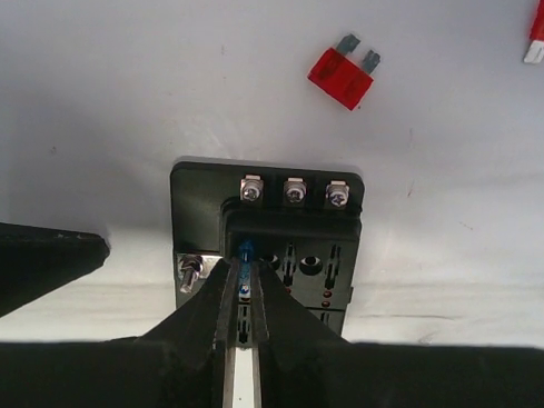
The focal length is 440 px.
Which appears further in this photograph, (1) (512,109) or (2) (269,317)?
(1) (512,109)

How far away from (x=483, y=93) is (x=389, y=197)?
4.6 centimetres

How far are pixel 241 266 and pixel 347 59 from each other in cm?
7.3

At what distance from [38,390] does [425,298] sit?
178 millimetres

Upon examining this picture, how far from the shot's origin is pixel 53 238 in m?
0.156

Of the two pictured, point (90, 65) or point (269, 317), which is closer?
point (269, 317)

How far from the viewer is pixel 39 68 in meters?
0.146

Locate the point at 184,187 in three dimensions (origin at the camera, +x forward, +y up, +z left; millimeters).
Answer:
(161, 6, 33)

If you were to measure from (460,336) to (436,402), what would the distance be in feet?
0.607

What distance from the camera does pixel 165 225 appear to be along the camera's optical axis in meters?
0.173

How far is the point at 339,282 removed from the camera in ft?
0.533

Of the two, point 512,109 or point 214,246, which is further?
point 214,246

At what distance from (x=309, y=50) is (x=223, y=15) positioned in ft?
0.097

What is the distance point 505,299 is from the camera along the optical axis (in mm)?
185

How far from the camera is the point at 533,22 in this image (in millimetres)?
137

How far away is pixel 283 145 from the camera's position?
15.7cm

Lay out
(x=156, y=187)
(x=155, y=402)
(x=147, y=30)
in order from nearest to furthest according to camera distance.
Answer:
(x=155, y=402) < (x=147, y=30) < (x=156, y=187)

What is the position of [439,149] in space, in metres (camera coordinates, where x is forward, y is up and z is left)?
(0.156, 0.019, -0.059)

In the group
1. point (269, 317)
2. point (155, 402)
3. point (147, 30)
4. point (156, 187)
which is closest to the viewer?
point (155, 402)

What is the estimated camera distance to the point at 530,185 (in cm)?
16.1

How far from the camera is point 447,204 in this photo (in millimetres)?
166

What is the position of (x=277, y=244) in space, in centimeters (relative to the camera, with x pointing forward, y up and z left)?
(15.4, -1.4, -0.2)

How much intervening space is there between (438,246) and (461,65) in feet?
0.226
